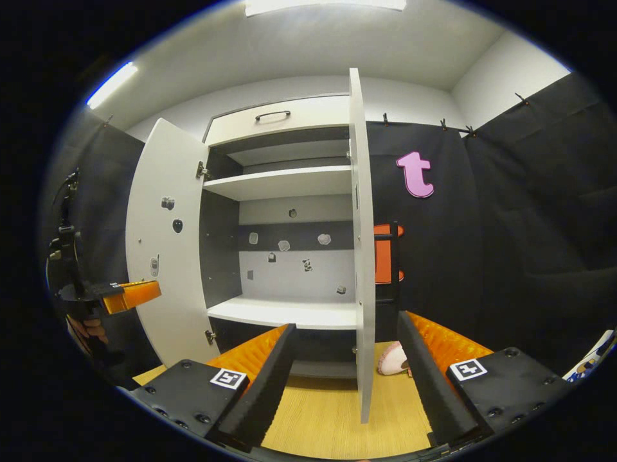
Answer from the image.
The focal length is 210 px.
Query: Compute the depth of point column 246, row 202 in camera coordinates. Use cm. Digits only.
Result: 70.7
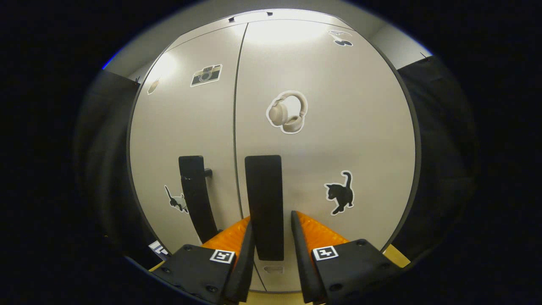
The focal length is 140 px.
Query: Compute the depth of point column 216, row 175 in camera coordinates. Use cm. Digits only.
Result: 14.8
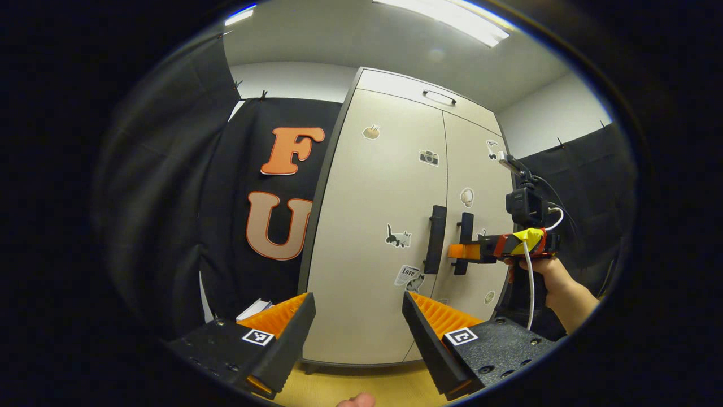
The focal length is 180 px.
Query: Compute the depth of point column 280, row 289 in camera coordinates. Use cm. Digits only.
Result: 70.3
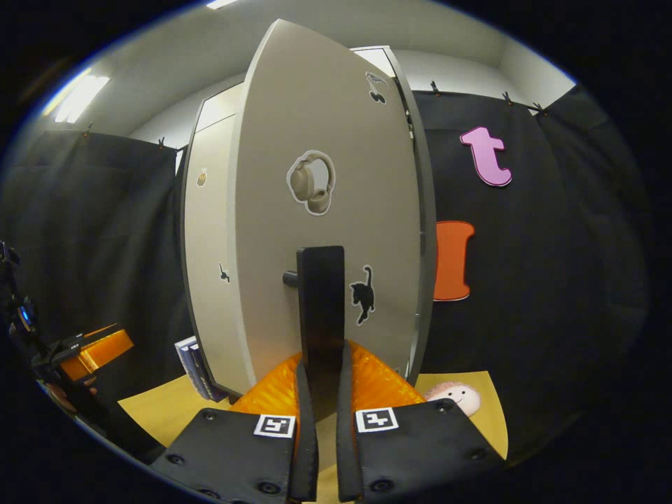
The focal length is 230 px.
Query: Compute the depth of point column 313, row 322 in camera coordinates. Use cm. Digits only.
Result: 11.0
